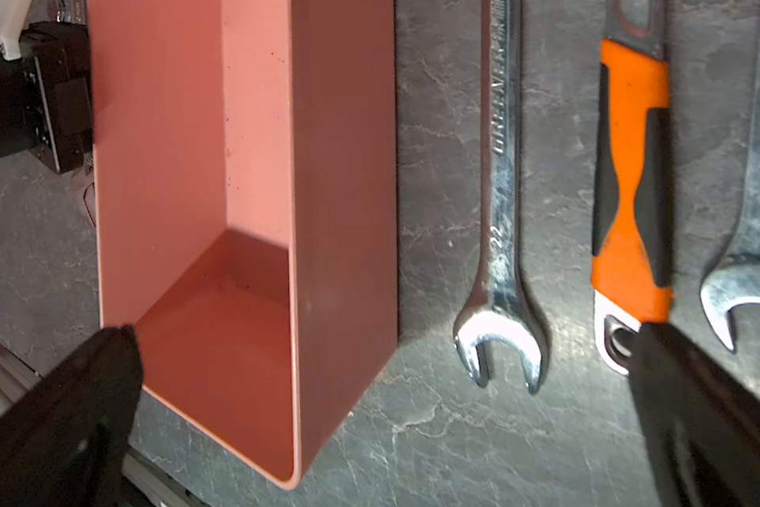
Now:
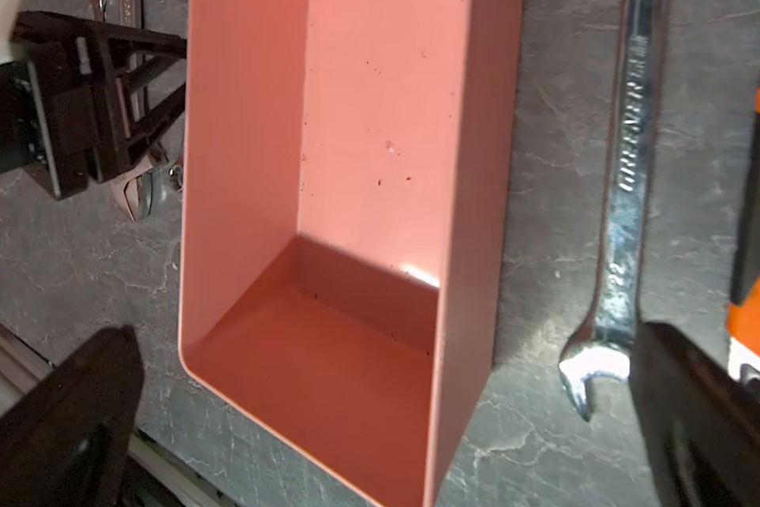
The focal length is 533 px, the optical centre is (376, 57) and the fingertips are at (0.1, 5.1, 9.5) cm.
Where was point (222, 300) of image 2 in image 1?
[148, 295]
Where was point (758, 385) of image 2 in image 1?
[624, 336]
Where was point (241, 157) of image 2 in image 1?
[158, 154]
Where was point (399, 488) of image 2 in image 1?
[284, 455]
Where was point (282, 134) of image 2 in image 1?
[203, 131]
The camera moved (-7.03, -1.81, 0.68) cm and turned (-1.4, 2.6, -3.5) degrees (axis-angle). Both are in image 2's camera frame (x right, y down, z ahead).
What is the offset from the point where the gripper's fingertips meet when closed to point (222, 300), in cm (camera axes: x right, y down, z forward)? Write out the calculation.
Same point in image 1: (148, 295)
Lens distortion: small
With the camera's turn undone = (148, 295) rotated by (1.4, -2.6, 3.5) degrees = (107, 269)
Shift in x = 107 - 222 = -115 px
Pixels from centre = 107 - 376 = -269 px
Depth = (focal length * move right - pixels from centre * move ahead) / shift = (533 * (-7.03) - (-269) * 0.68) / (-115) = (-3746.99 - (-182.92)) / (-115) = -3564.07 / (-115) = 31.0 cm
Right of the camera ~ -9.0 cm
Down from the camera ~ 13.2 cm
From the fingertips = (right, down, depth) - fingertips = (-9.0, 13.2, 31.0) - (0.1, 5.1, 9.5) = (-9.1, 8.1, 21.5) cm
Between the fingers? no
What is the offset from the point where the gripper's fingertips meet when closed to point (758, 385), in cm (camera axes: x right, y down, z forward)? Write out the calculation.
Same point in image 1: (624, 336)
Lens distortion: small
With the camera's turn undone = (624, 336) rotated by (1.4, -2.6, 3.5) degrees = (576, 328)
Shift in x = 576 - 758 = -182 px
Pixels from centre = 576 - 376 = 200 px
Depth = (focal length * move right - pixels from centre * move ahead) / shift = (533 * (-7.03) - 200 * 0.68) / (-182) = (-3746.99 - 136) / (-182) = -3882.99 / (-182) = 21.3 cm
Right of the camera ~ 15.3 cm
Down from the camera ~ 12.3 cm
From the fingertips = (right, down, depth) - fingertips = (15.3, 12.3, 21.3) - (0.1, 5.1, 9.5) = (15.2, 7.2, 11.8) cm
Between the fingers? no
